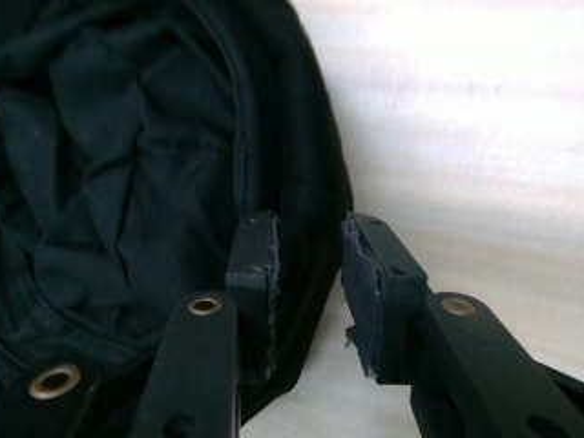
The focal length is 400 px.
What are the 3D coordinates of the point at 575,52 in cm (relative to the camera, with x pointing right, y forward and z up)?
(11.5, 16.5, 6.8)

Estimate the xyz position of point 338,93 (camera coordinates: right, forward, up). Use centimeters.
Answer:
(2.2, 19.3, 6.1)

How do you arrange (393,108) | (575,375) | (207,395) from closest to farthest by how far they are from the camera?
(207,395), (575,375), (393,108)

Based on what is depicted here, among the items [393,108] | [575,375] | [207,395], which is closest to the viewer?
[207,395]

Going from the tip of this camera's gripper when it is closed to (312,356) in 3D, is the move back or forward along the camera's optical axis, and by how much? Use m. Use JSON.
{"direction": "forward", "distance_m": 0.065}

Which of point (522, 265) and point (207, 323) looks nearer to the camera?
point (207, 323)

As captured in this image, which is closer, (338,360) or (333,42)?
(338,360)

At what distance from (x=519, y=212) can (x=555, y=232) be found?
0.57 inches

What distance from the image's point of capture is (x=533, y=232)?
160mm

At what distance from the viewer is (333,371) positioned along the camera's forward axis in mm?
174

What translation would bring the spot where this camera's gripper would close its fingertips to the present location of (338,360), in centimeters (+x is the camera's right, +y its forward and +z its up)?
(1.6, 6.1, -5.3)

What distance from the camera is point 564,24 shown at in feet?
0.55

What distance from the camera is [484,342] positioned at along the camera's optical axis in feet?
0.21

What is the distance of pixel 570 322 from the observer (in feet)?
0.50

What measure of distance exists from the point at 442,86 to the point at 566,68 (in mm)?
47

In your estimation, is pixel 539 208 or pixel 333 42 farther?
pixel 333 42

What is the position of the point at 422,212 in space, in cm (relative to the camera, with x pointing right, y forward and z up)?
(5.6, 17.4, 0.3)

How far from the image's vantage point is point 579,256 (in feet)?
0.51

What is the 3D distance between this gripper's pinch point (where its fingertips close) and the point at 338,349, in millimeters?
81

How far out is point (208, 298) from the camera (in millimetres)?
74

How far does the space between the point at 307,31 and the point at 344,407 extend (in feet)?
0.59

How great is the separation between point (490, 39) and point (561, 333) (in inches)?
4.90

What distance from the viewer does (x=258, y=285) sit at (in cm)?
7.6

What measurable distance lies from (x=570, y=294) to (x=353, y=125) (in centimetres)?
11.1

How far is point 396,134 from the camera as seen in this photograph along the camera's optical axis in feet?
0.60

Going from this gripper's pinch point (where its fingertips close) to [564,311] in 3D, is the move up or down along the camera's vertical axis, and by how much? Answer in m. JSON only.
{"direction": "down", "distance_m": 0.026}

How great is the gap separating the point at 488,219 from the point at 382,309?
4.31 inches
